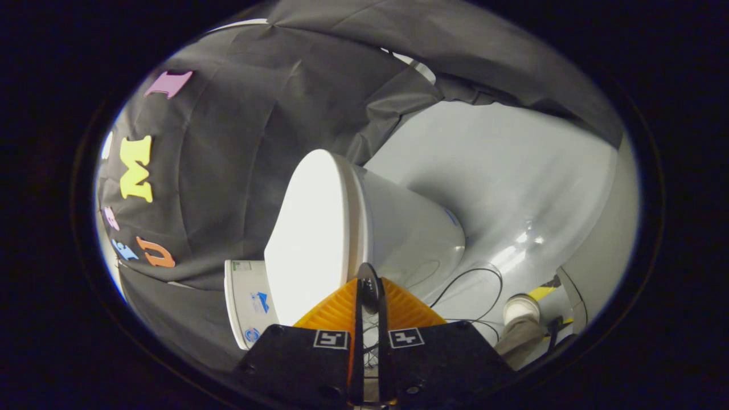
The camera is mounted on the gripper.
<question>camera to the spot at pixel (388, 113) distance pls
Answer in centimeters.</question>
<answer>75.5 centimeters</answer>
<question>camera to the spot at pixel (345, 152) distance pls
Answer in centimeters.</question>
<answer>97.0 centimeters</answer>
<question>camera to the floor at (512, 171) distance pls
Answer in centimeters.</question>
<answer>38.9 centimeters</answer>
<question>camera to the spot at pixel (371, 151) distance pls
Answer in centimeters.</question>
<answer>95.6 centimeters</answer>
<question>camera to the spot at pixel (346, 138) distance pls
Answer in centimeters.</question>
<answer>91.0 centimeters</answer>
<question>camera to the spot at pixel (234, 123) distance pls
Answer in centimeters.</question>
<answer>56.0 centimeters</answer>
